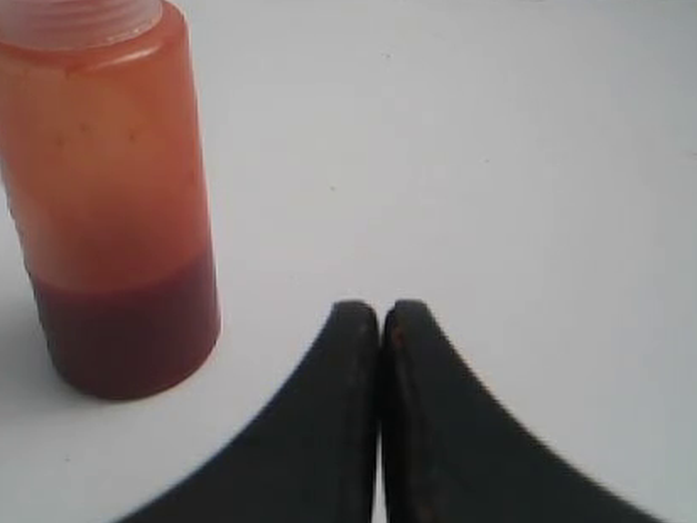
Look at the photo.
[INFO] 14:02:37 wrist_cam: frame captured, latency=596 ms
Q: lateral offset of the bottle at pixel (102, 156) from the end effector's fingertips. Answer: Left by 8.6 centimeters.
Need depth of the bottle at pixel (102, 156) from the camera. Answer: ~27.1 centimeters.
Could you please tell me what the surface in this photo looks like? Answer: A plain, pale grey-white surface
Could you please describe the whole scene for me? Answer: A translucent reddish-orange bottle with dark red liquid in its lower part stands at the left, with its top cut off by the edge of the photo. The two dark fingers of a gripper reach in from the bottom, close together. The rest of the view is a mostly bare, pale surface with a few tiny dark specks.
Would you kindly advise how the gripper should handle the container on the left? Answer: Grip its sides gently and keep it upright
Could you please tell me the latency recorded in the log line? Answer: The recorded latency is 596 ms.
